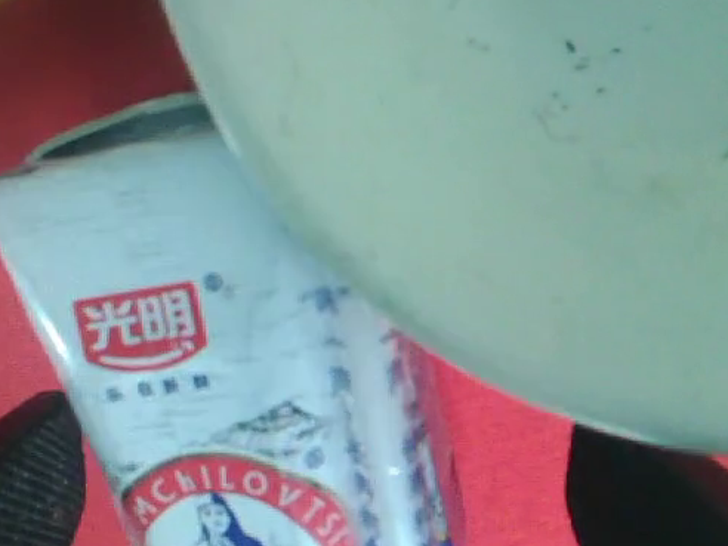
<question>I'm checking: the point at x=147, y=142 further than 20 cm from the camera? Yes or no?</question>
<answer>No.</answer>
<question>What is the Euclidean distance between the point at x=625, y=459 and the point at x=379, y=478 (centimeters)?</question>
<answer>The distance is about 3.1 cm.</answer>
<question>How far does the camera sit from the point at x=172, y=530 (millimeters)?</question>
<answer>100 mm, roughly.</answer>
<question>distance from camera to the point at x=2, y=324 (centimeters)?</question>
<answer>The depth is 14.2 cm.</answer>
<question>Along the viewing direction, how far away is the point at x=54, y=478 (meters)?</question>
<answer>About 0.095 m.</answer>
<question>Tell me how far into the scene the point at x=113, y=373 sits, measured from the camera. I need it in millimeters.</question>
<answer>Looks like 92 mm.</answer>
